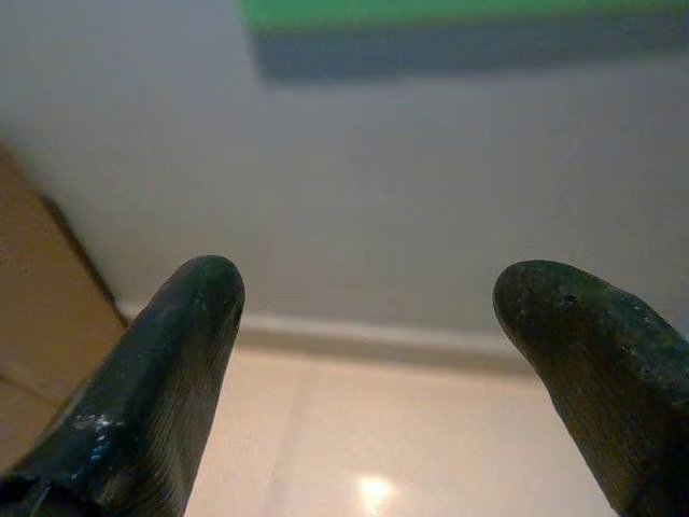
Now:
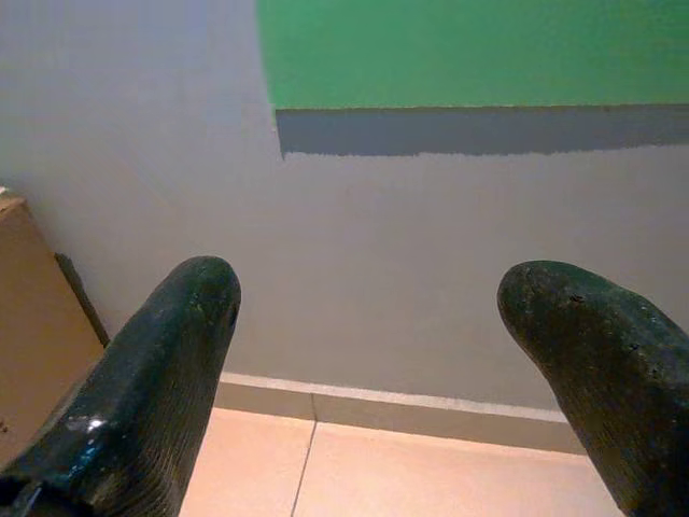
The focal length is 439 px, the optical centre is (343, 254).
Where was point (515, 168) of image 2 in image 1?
[509, 91]
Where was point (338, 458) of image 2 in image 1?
[335, 392]
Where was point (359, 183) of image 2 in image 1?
[347, 112]
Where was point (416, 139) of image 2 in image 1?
[405, 61]
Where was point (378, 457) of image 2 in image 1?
[374, 391]
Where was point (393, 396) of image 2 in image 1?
[388, 333]
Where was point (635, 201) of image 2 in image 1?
[634, 125]
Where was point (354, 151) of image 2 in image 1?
[341, 76]
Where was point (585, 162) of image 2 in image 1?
[582, 82]
